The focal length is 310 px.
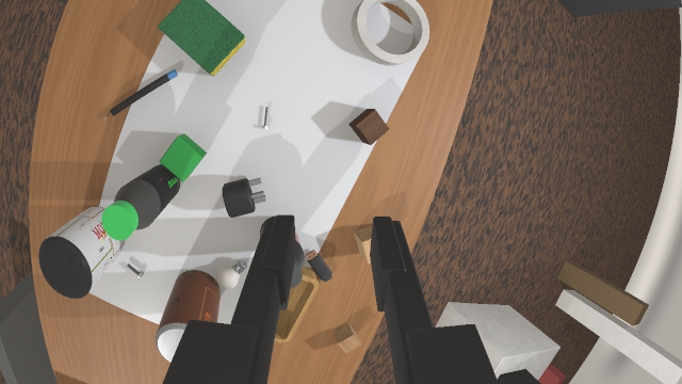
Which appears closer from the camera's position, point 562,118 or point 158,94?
point 158,94

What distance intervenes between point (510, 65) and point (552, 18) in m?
0.550

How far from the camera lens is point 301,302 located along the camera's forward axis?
40.9cm

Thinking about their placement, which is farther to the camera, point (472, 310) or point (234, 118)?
point (472, 310)

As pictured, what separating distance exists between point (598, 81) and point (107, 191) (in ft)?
8.574

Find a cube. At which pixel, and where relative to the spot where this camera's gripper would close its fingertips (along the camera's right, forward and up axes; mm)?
[182,157], offset (-166, 159, 58)

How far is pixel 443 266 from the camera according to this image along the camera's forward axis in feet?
5.048

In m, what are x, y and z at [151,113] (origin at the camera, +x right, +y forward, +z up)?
(-0.222, 0.310, 0.092)

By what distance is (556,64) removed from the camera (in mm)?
1436

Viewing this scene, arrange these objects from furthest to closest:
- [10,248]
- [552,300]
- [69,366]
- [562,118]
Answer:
[552,300], [562,118], [10,248], [69,366]

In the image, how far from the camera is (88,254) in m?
0.239

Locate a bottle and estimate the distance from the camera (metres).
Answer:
[140,202], 0.226 metres

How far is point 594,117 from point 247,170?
2354 millimetres

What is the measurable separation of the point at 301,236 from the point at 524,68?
160.2 cm

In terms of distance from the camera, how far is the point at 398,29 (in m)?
0.361

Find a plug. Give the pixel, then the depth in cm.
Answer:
(241, 196), 32.3 cm

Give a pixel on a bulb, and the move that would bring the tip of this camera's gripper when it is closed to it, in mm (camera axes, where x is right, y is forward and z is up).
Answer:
(230,274), offset (-134, 219, -83)

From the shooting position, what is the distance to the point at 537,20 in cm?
132.9

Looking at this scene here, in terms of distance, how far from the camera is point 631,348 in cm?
127.5

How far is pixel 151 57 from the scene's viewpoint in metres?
0.293

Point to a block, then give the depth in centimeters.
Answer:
[369, 126], 35.3 centimeters

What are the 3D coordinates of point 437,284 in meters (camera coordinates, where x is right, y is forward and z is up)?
(0.518, 1.561, -0.495)

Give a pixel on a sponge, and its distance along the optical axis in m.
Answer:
(203, 34), 0.275 m
